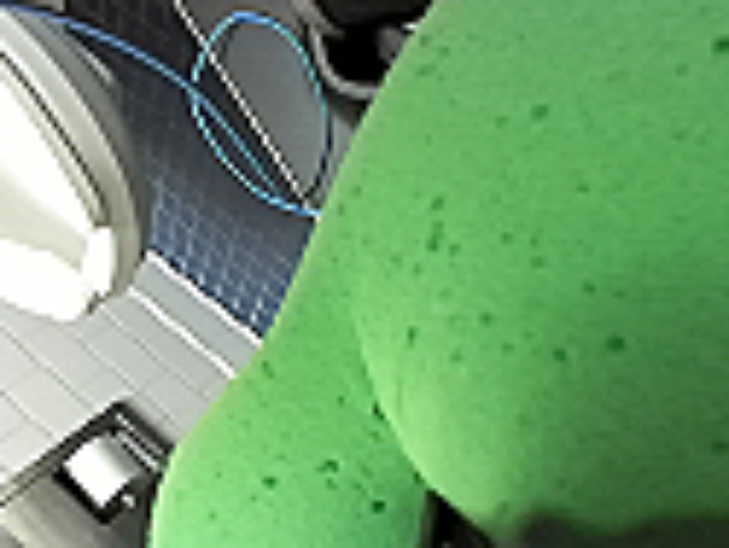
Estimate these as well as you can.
(1) depth from camera for the toilet paper near (96,475)
I need it in centimetres.
Solution: 90.9cm
(2) Tell which is farther away: the point at (259,67) or the point at (195,317).
Solution: the point at (195,317)
(3) I want to know how far the toilet paper near (96,475) is from the point at (195,317). I need it in centimetres.
Solution: 36.7cm
(4) Tell me the distance between the point at (96,259) and the point at (84,451). I need it in centimetres.
Solution: 49.7cm
(5) Tell me by how much the point at (230,311) is farther from the camera than the point at (306,160). I need it in centimetres.
Solution: 71.0cm
(6) In this picture, how far from the camera is the point at (96,259), in centimetres?
Solution: 61.0cm
(7) How far off is the point at (230,311) from the point at (306,160), in centimetres?
Solution: 78.1cm
(8) Tell me the distance from the viewpoint to the point at (84,451). I need it in centimetres.
Solution: 92.5cm
